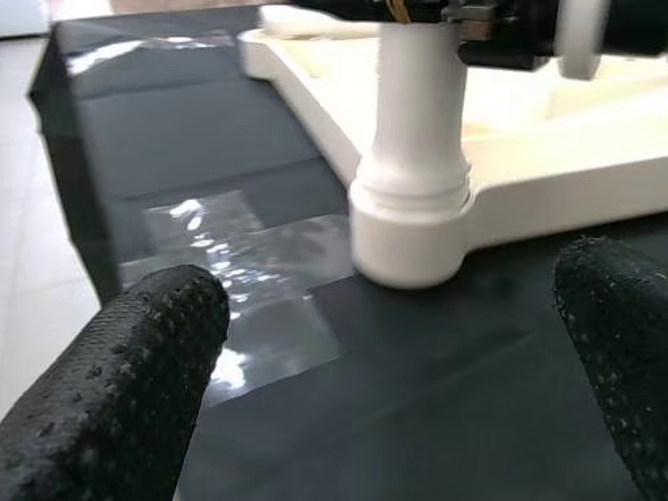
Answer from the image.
- Could you estimate how far the spot at <282, 266> is from the camera? [meters]
- approx. 0.264 metres
- In this picture, how far from the camera is the spot at <147, 312>? [meters]
- approx. 0.077 metres
- Depth estimate for the spot at <656, 411>, please. [meters]
- approx. 0.072 metres
- Distance, the spot at <527, 399> to the spot at <147, 417>? [meters]
- approx. 0.157 metres
- Tell me which of the spot at <147, 417> and the spot at <527, 399> is more distant from the lens.
- the spot at <527, 399>
- the spot at <421, 152> further than 0.12 metres from cam
(Y/N)
- Y
- distance from camera to the spot at <463, 242>? [meters]
- approx. 0.245 metres
